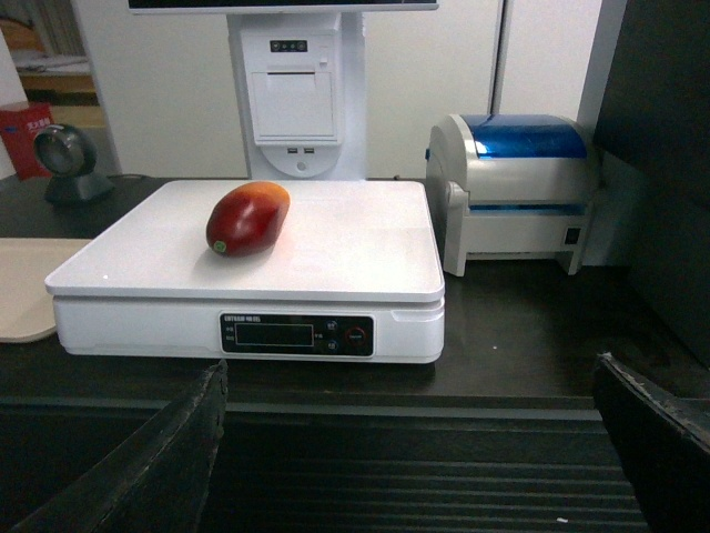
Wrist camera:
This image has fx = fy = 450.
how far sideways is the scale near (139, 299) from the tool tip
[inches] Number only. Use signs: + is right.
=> -8.2
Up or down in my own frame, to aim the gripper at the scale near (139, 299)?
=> down
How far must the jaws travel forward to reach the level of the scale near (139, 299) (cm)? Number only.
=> 24.7
